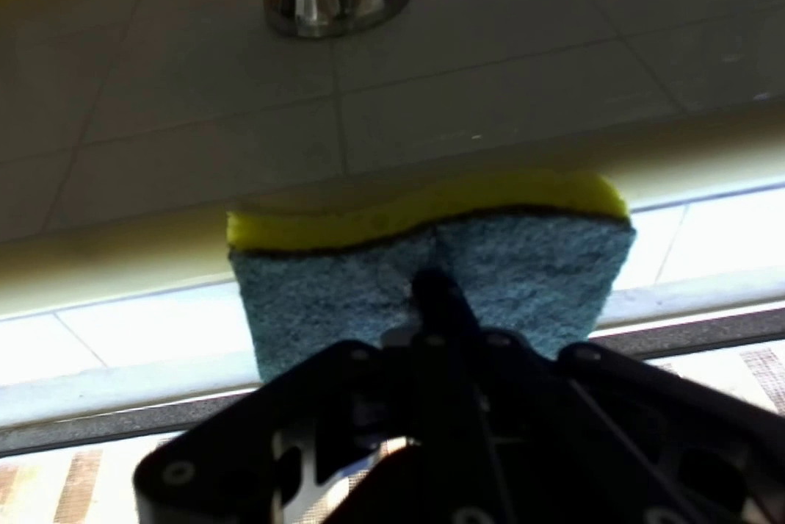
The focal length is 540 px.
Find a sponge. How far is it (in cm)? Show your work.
Position in the image: (524, 231)
Opposite edges: (240, 288), (626, 255)
Size in the image = √((626 - 240)² + (288 - 255)²) = 387 px
True size ≈ 11.5 cm
Distance from the camera = focal length · true size / size in the image = 540 · 11.5 / 387 = 16.0 cm
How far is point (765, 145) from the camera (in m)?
0.162
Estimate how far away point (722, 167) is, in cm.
16.4
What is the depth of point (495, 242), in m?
0.156
